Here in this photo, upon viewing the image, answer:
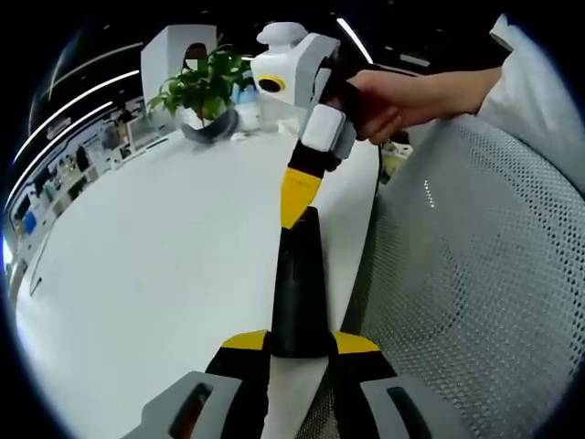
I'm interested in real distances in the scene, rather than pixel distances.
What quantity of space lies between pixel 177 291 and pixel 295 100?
210 mm

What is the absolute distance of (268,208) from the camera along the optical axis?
0.227 meters

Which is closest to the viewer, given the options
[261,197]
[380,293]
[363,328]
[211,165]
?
[363,328]

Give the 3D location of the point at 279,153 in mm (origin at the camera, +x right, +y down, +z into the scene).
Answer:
(-48, -167, 367)

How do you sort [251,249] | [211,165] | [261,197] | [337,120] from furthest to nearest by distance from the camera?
[211,165] → [261,197] → [251,249] → [337,120]

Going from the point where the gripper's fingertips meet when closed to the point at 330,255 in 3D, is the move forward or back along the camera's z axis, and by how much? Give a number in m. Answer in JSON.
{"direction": "forward", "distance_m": 0.051}

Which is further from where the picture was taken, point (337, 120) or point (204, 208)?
point (204, 208)

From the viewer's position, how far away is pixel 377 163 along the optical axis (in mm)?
336

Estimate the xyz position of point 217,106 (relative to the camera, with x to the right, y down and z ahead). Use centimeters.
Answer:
(-25.9, -39.0, 44.7)

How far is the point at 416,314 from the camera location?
12.3 centimetres

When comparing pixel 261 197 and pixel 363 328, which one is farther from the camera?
pixel 261 197

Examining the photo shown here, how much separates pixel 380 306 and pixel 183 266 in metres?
0.186

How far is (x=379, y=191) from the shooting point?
25.1cm

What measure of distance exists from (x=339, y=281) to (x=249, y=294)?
0.074 m

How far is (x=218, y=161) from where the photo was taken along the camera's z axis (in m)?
0.356

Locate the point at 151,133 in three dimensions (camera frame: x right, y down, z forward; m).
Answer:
(-2.041, -1.367, 1.729)

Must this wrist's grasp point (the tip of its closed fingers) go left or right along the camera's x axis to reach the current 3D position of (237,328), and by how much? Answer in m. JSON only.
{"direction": "left", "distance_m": 0.046}

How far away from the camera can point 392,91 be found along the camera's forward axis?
0.381ft

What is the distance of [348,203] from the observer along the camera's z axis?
0.234 m

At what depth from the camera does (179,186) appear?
28.9 centimetres

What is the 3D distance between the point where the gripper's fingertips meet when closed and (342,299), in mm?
38

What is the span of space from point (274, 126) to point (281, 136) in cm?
4.8

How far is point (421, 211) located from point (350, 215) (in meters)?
0.082

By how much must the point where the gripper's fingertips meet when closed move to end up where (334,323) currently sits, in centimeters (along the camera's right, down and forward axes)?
(2.5, 1.3, 0.4)

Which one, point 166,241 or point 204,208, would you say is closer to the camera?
point 166,241

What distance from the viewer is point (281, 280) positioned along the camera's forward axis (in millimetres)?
140

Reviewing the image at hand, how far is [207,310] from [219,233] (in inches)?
3.56
